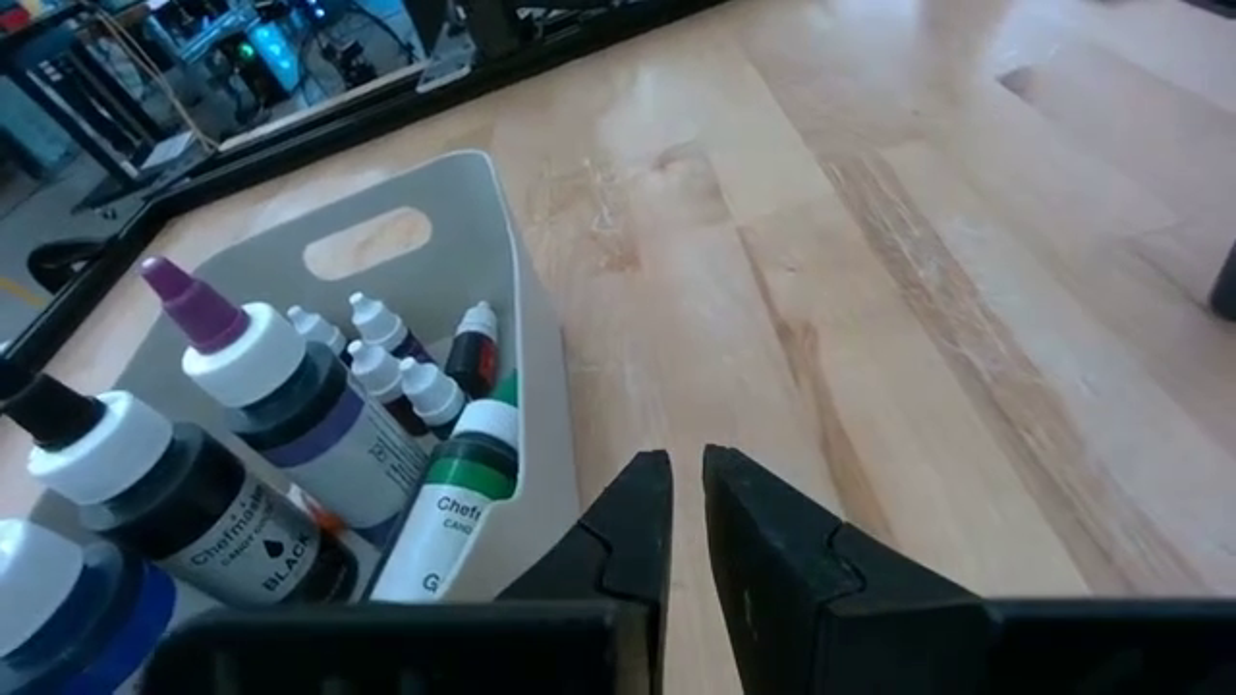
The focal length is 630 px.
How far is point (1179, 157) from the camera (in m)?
0.229
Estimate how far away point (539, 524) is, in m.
0.152
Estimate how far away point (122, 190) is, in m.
3.709
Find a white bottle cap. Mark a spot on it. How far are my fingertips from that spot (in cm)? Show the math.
Where the fingertips would meet: at (681, 464), depth: about 11.0 cm
White bottle cap: at (246, 369), depth: about 15.9 cm
Ahead = object depth - fingertip depth = 15.9 - 11.0 = 4.9 cm
Right of the fingertips: about -10.6 cm
Down from the fingertips: about -1.5 cm
Total distance = sqrt(ahead^2 + right^2 + down^2) = sqrt(4.9^2 + (-10.6)^2 + (-1.5)^2) = 11.8 cm
